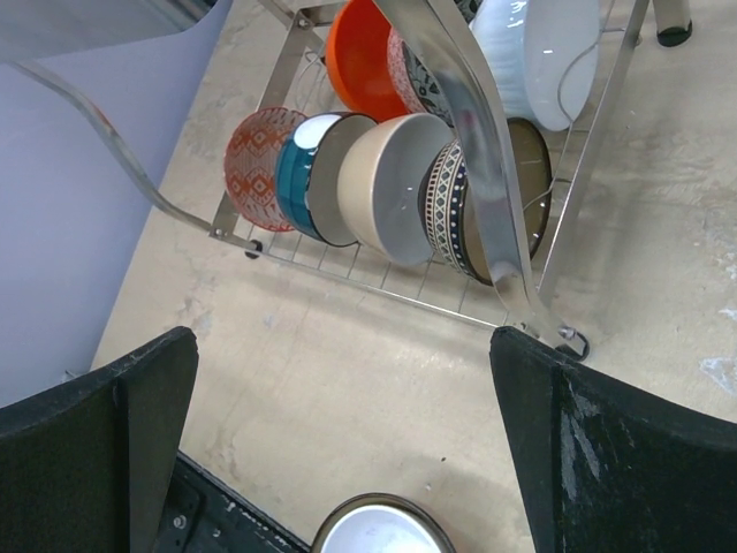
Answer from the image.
Which one is closer up, the point at (629,149) or the point at (215,281)? Reply in plain English.
=> The point at (629,149), I think.
What's the range from the camera to the point at (146,154) in cm? Reply in plain English.
=> I'd estimate 80.1 cm.
Between the point at (636,415) and the point at (210,378), what's closest to the camera? Reply in plain English.
=> That would be the point at (636,415).
Let me know the depth of the point at (278,198). Report lengths in cm. Reply in plain English.
=> Looks like 41.4 cm.
